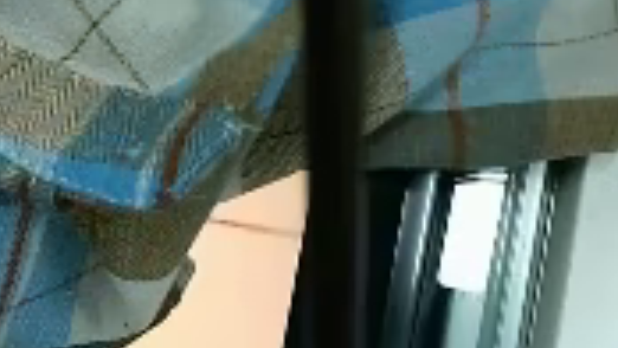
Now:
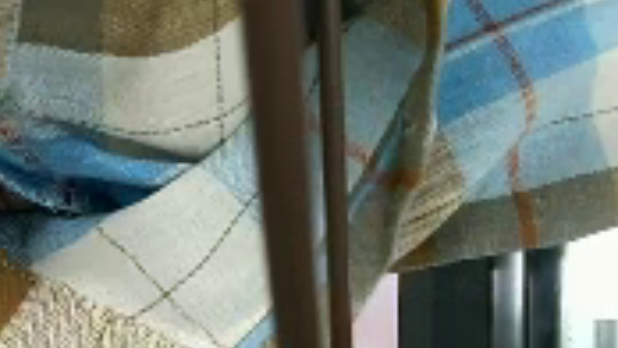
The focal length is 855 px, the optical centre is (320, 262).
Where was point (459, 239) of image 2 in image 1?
[391, 146]
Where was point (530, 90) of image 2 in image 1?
[487, 4]
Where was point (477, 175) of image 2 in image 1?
[422, 82]
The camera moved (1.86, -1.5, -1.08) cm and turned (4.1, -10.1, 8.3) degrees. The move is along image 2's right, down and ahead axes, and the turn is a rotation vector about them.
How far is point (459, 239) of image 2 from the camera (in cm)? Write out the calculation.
Match in image 1: (391, 146)
Lens distortion: small
Without the rotation = (391, 146) rotated by (-4.1, 10.1, -8.3) degrees = (531, 185)
Shift in x = 531 − 459 = 72 px
Pixels from centre = 531 − 320 = 211 px
Depth = (focal length × move right − pixels from centre × move ahead) ÷ shift = (855 × 1.86 − 211 × (-1.08)) ÷ 72 = (1590.3 − (-227.88)) ÷ 72 = 1818.18 ÷ 72 = 25.3 cm
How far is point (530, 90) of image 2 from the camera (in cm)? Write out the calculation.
Match in image 1: (487, 4)
Lens distortion: small
Without the rotation = (487, 4) rotated by (-4.1, 10.1, -8.3) degrees = (608, 26)
Shift in x = 608 − 530 = 78 px
Pixels from centre = 608 − 320 = 288 px
Depth = (focal length × move right − pixels from centre × move ahead) ÷ shift = (855 × 1.86 − 288 × (-1.08)) ÷ 78 = (1590.3 − (-311.04)) ÷ 78 = 1901.34 ÷ 78 = 24.4 cm
